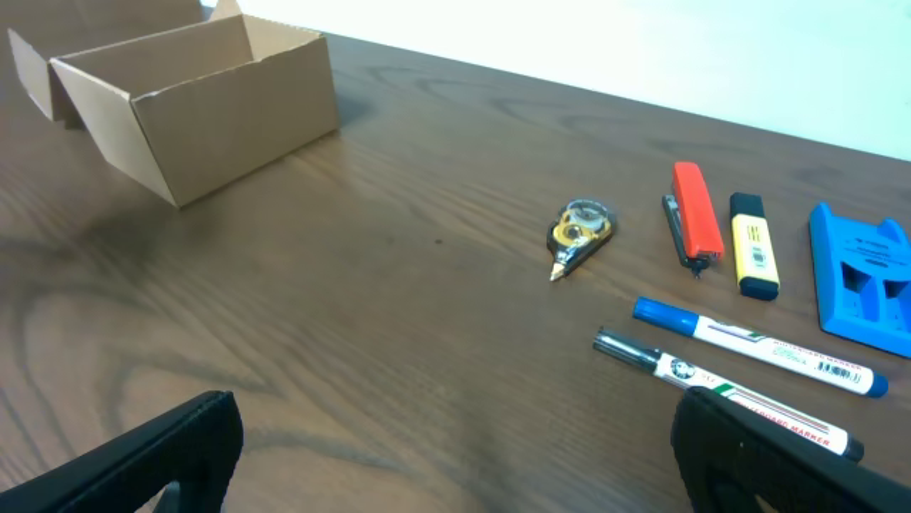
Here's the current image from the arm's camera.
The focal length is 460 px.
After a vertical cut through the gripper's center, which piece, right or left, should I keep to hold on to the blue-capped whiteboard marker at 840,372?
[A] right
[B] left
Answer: A
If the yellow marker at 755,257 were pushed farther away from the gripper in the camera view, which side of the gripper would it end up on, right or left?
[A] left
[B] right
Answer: B
